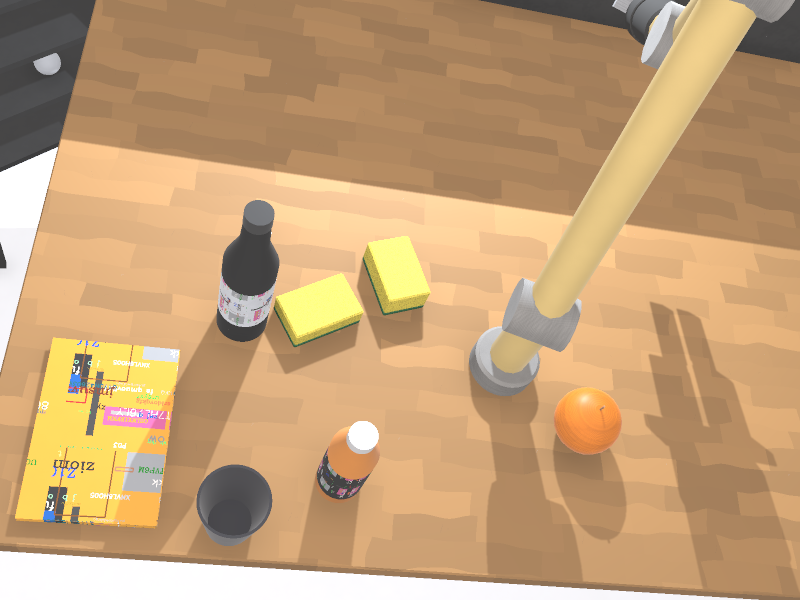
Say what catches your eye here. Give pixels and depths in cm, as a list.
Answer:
- book [100, 435]: 94.2 cm
- bottle [348, 462]: 87.9 cm

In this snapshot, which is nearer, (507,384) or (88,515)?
(88,515)

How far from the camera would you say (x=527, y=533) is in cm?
101.1

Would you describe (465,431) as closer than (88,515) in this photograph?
No

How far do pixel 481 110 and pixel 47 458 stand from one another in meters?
0.768

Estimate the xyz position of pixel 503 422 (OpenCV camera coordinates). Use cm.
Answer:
(12.6, 14.9, 107.1)

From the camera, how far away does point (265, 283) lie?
93.1cm

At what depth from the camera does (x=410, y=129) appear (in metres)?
1.258

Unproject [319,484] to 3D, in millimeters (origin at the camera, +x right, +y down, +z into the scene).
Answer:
(-88, 202, 964)

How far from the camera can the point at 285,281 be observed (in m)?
1.094

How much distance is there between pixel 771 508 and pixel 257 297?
2.261 feet

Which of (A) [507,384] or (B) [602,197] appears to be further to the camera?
(A) [507,384]

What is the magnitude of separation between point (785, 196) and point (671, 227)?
0.227m

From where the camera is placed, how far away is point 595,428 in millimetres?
1018

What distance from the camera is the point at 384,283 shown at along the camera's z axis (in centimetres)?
107.9

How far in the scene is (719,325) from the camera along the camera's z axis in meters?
1.219

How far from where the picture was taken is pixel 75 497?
0.907 meters

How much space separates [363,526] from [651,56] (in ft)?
1.895
